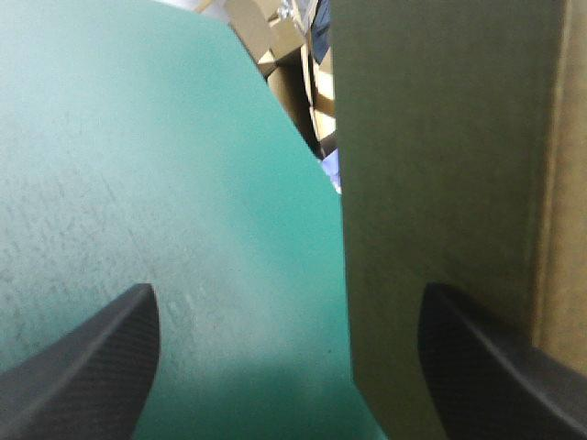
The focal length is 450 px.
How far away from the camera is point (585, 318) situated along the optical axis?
0.327 feet

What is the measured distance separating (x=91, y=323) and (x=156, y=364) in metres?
0.03

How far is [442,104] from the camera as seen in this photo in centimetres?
10.8

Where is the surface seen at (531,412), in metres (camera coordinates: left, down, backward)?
(-0.037, 0.033, -0.070)

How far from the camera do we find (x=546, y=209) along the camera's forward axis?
9.0 centimetres

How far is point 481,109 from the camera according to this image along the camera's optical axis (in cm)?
9.8

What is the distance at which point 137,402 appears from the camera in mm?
104

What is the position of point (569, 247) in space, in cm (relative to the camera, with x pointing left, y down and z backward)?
(-5.7, 1.0, -9.3)

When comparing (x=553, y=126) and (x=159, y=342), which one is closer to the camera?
(x=553, y=126)

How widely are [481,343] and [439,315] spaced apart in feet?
0.06

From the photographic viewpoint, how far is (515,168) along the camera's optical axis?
9.3 centimetres

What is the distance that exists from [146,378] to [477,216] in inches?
3.40

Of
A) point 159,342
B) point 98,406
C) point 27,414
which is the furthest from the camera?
point 159,342

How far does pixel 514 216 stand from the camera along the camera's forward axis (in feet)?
0.31

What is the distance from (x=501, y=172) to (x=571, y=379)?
0.135ft

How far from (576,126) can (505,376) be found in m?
0.05

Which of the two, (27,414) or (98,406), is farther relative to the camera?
(98,406)

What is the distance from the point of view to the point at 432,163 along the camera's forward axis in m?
0.12

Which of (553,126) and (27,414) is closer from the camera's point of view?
(27,414)

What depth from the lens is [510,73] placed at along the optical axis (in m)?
0.09

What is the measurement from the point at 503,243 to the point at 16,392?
9.5cm

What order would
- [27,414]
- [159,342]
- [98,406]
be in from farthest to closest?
[159,342]
[98,406]
[27,414]

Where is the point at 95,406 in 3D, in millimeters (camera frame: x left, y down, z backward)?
(35, 38, -84)
